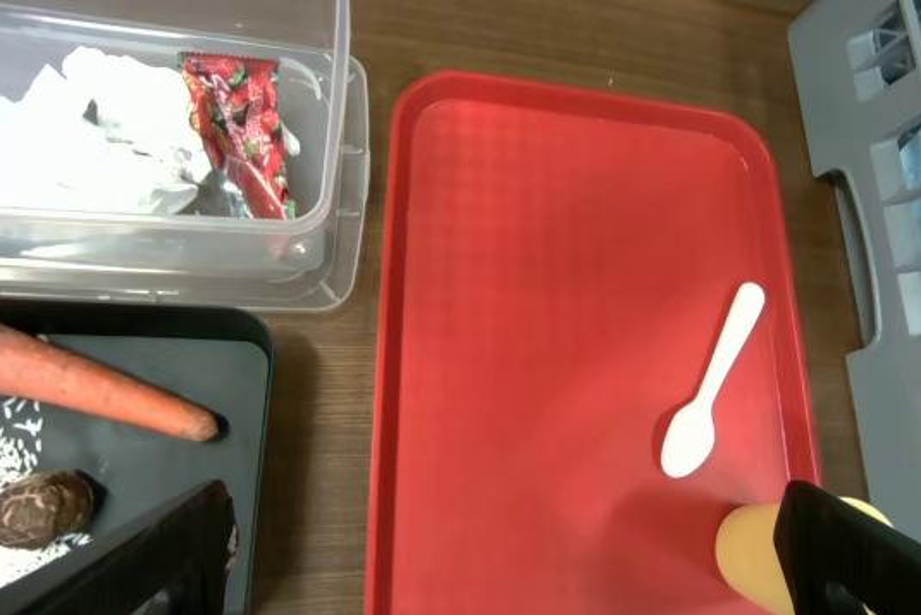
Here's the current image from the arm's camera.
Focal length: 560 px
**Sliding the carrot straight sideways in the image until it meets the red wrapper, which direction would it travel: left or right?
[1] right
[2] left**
1

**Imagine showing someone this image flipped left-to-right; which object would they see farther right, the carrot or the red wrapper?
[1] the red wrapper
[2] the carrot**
2

